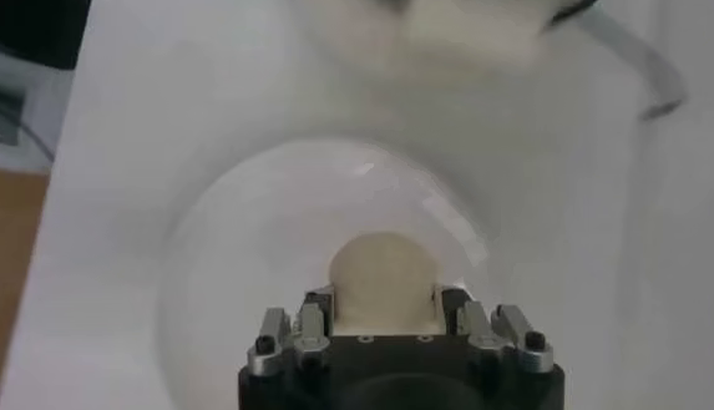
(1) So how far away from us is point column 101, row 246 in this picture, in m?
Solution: 0.350
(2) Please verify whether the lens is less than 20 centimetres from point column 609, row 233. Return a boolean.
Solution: False
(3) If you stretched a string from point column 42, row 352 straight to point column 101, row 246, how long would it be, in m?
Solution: 0.096
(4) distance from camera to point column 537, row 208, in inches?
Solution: 16.6
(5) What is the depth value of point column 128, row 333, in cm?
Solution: 35.1
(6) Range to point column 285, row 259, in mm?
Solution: 374
